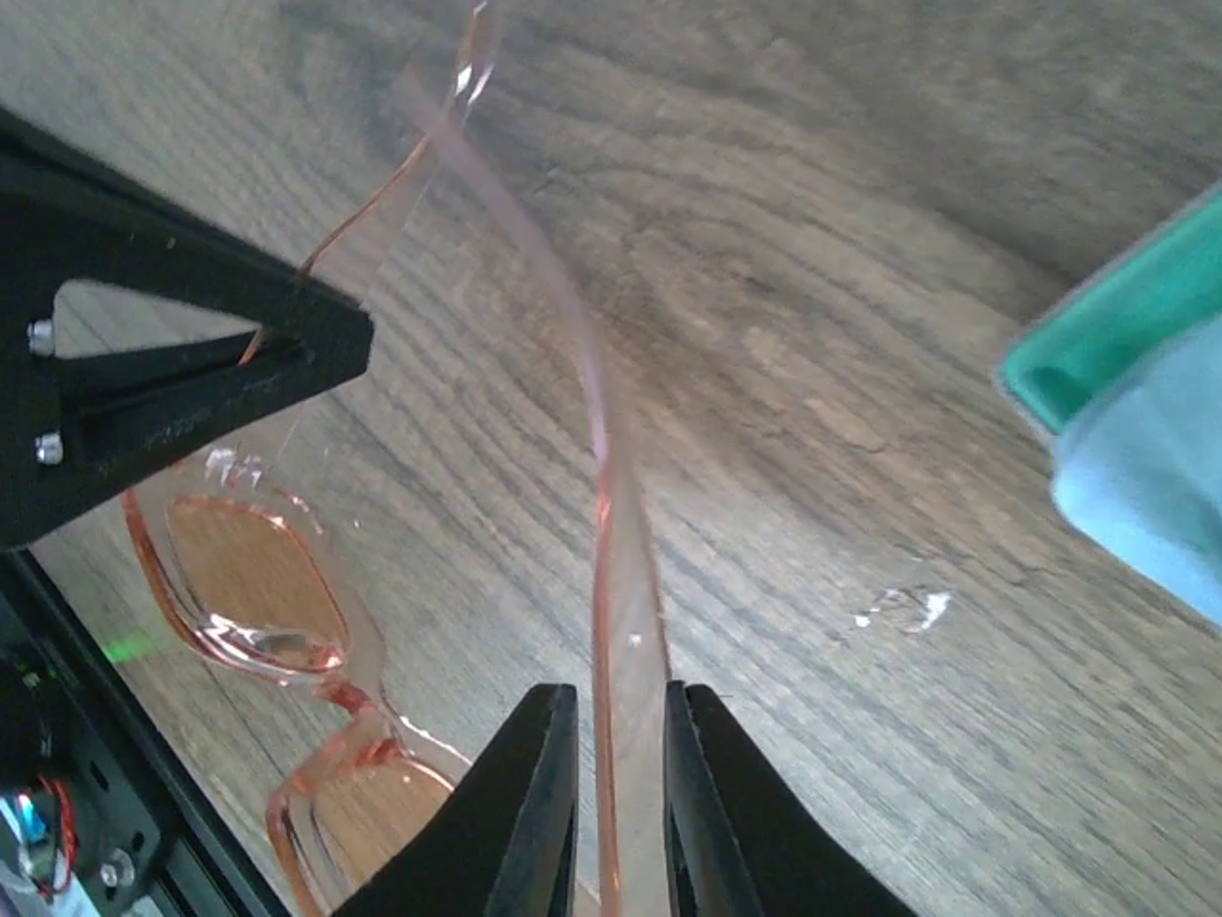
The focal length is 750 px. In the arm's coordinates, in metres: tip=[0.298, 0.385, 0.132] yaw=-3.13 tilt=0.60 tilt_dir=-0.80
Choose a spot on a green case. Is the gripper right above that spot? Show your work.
Green case: at (1159, 287)
Spot straight below the gripper: (803, 580)
Error right in the picture ~ 0.077 m
Error up in the picture ~ 0.069 m
Picture right, in the arm's axes = (cos(yaw), sin(yaw)) = (cos(-3.13), sin(-3.13)) = (-1.000, -0.012)
Picture up, in the arm's axes = (-sin(yaw), cos(yaw)) = (0.012, -1.000)
Move = error right * picture right + error up * picture up = 0.077 * (-1.000, -0.012) + 0.069 * (0.012, -1.000) = (-0.076, -0.070) m
Goal = tip + move = (0.298, 0.385) + (-0.076, -0.070) = (0.222, 0.315) m
Length of the move = sqrt((-0.076)**2 + (-0.070)**2) = 0.103 m
Lined up (within 0.02 m)? 0.103 >= 0.02, so no
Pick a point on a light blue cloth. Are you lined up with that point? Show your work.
Light blue cloth: at (1138, 453)
Spot straight below the gripper: (803, 580)
Error right in the picture ~ 0.071 m
Error up in the picture ~ 0.034 m
Picture right, in the arm's axes = (cos(yaw), sin(yaw)) = (cos(-3.13), sin(-3.13)) = (-1.000, -0.012)
Picture up, in the arm's axes = (-sin(yaw), cos(yaw)) = (0.012, -1.000)
Move = error right * picture right + error up * picture up = 0.071 * (-1.000, -0.012) + 0.034 * (0.012, -1.000) = (-0.071, -0.035) m
Goal = tip + move = (0.298, 0.385) + (-0.071, -0.035) = (0.227, 0.350) m
Length of the move = sqrt((-0.071)**2 + (-0.035)**2) = 0.079 m
Lined up (within 0.02 m)? 0.079 >= 0.02, so no
